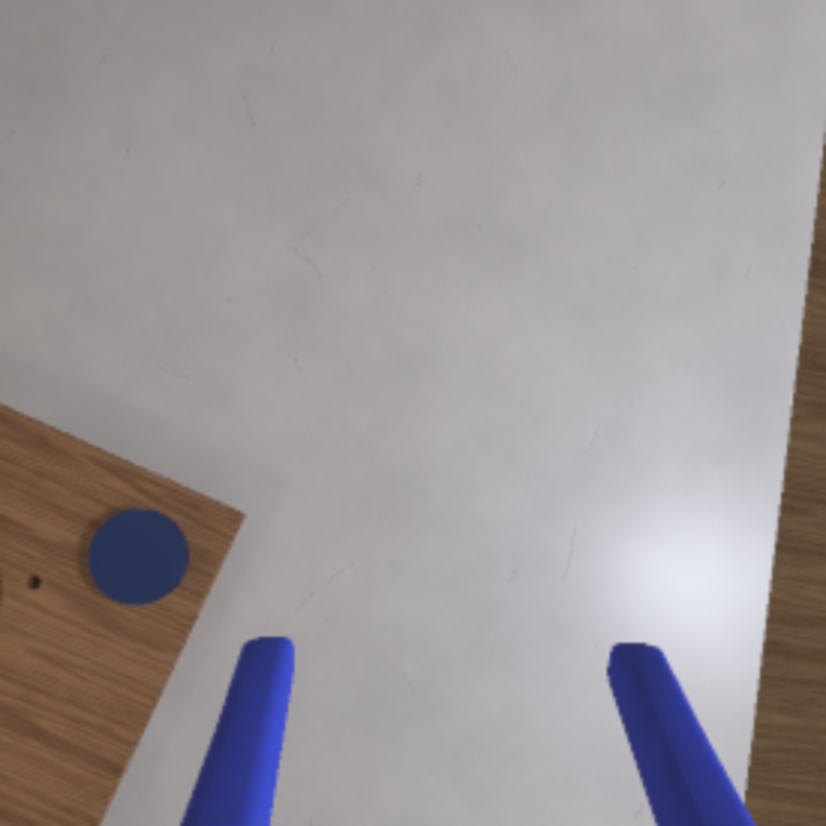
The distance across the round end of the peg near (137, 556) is 4.6 centimeters.
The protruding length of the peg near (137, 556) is 0.7 centimeters.
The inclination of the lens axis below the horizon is 80 degrees.
